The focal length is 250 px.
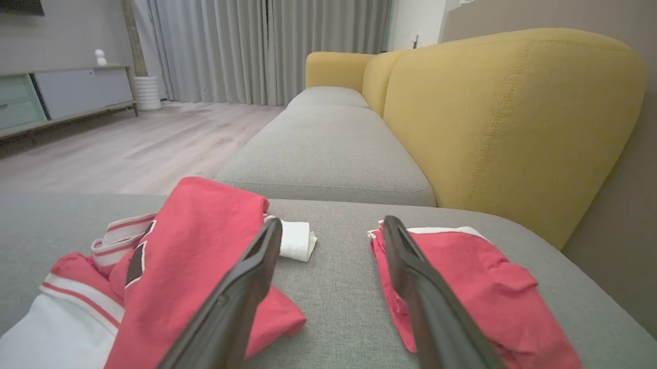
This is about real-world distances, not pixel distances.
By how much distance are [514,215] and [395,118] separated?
776mm

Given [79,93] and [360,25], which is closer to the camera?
[79,93]

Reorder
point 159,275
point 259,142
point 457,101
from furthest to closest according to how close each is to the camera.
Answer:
point 259,142, point 457,101, point 159,275

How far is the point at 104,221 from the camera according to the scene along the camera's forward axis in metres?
0.347

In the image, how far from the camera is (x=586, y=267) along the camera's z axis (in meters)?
0.552

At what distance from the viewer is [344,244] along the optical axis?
0.326m

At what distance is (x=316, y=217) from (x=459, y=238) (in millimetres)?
195

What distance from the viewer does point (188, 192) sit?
0.307m

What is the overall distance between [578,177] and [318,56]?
249.9cm

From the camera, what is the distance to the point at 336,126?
3.111ft

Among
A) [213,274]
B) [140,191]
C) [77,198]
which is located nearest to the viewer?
[213,274]

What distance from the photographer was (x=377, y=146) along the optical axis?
2.578 ft

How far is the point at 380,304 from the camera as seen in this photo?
0.247 m

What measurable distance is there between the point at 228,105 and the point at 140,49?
101.5 centimetres

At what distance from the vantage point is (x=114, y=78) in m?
2.182

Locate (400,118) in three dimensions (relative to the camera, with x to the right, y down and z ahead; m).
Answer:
(0.309, -0.375, 1.088)

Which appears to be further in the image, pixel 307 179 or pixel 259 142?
pixel 259 142

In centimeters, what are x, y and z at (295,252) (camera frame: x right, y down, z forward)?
(-3.7, 5.3, 28.1)

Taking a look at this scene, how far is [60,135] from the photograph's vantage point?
1.916 m

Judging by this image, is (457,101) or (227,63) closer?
(457,101)

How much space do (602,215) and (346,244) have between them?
60.0 centimetres

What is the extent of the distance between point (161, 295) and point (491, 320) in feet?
0.822

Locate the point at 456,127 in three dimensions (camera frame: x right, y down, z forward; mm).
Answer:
(298, -184, 589)
